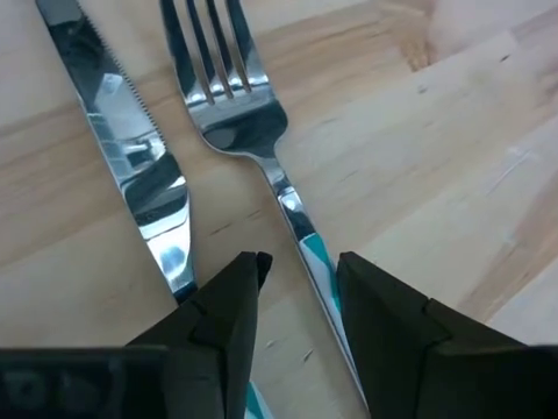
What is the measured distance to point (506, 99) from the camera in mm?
157

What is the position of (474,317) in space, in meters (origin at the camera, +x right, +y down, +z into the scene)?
(0.067, 0.037, 0.131)

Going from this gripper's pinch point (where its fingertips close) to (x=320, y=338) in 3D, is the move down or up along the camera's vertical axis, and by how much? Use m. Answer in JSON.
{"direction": "down", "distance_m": 0.020}

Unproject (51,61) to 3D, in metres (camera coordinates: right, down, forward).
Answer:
(-0.063, -0.041, 0.103)

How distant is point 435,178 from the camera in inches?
5.40

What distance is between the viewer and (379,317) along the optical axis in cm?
7.4

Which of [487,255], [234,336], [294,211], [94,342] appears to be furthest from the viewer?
[487,255]

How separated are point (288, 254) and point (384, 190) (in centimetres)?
4.1

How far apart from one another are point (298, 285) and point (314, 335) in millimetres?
15

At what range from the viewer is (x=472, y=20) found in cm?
16.0

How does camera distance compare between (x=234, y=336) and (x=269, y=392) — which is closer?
(x=234, y=336)

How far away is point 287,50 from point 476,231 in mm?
93

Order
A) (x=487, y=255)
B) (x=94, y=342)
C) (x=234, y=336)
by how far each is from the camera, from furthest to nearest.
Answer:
(x=487, y=255)
(x=94, y=342)
(x=234, y=336)

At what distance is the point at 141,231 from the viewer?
99 millimetres

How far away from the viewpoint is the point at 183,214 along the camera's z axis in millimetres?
104

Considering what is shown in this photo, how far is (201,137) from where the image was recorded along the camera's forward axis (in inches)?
4.37

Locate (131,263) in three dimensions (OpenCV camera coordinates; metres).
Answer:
(-0.039, 0.014, 0.100)

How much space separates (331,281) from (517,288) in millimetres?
77

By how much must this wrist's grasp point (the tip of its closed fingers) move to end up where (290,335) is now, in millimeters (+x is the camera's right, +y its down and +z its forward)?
(-5, 18, 0)

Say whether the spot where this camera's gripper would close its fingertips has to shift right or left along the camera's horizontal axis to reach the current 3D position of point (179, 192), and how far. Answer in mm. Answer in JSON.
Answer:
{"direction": "left", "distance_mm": 35}

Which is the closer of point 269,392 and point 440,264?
point 269,392

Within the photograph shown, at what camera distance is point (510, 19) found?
16.8 centimetres

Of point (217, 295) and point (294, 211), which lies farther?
point (294, 211)

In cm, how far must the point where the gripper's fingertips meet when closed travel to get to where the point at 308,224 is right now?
1.5

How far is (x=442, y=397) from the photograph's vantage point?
0.177 ft

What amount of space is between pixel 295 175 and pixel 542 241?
0.339ft

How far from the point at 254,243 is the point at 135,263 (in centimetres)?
3.3
